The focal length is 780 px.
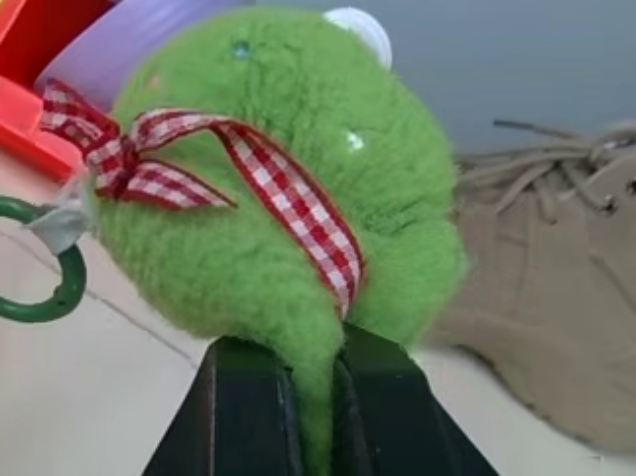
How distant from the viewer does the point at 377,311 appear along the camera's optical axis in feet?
0.357

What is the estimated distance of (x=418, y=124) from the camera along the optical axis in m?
0.115

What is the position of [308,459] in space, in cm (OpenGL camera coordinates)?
(-0.1, -2.4, -8.2)

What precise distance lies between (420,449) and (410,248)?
0.046 meters

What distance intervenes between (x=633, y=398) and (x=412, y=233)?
34.2cm

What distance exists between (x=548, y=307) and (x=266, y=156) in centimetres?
31.3

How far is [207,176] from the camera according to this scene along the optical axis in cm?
9.7

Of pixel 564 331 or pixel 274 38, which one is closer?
pixel 274 38

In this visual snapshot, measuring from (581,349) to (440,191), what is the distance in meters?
0.307

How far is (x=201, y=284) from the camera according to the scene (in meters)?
0.090

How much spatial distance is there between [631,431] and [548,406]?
0.160 feet

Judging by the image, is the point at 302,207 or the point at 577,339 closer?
the point at 302,207

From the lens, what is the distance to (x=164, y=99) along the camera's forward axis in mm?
108

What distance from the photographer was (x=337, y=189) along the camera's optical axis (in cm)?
10.7

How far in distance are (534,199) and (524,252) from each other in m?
0.025

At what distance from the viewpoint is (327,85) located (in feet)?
0.361

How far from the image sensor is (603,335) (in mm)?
392

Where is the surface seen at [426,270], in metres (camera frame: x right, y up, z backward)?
(0.015, -0.005, -0.113)

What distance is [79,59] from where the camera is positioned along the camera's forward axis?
1.183 ft

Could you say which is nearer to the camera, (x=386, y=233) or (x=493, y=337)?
(x=386, y=233)

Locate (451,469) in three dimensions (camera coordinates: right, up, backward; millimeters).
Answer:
(12, -20, -69)
